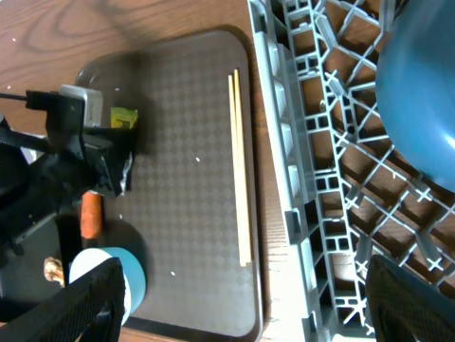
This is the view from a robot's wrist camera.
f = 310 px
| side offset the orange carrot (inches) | 9.6 to the left |
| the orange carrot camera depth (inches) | 18.5 |
